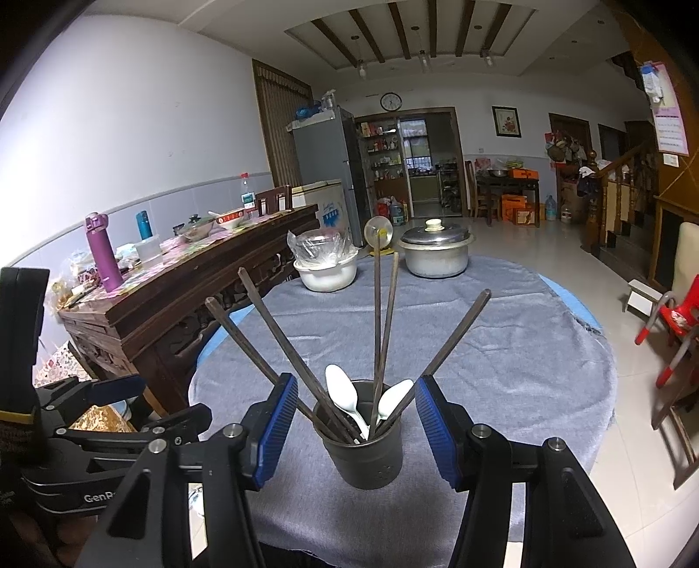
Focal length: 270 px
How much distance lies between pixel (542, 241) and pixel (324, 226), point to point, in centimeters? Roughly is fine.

About 260 cm

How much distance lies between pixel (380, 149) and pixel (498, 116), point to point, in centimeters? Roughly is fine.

About 225 cm

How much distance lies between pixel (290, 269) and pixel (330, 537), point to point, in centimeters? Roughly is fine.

About 88 cm

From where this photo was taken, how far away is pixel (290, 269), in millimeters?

About 962 mm

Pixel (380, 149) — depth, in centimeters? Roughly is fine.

About 417 cm

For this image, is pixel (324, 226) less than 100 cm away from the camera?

No

